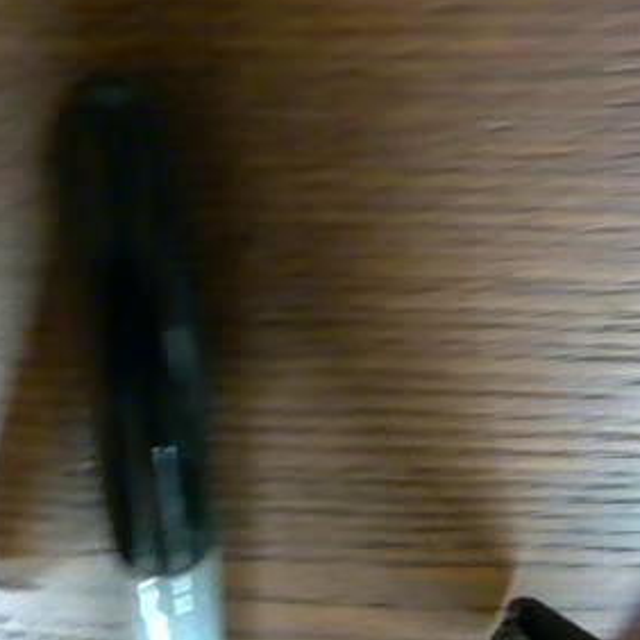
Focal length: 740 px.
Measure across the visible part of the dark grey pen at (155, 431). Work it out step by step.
Real size ≈ 1.2 cm
Opposite edges: (97, 441), (203, 424)
Apparent size = √((203 − 97)² + (441 − 424)²) = 107 px
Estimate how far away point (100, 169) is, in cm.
6.8
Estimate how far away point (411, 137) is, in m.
0.067
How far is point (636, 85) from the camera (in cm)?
6.4
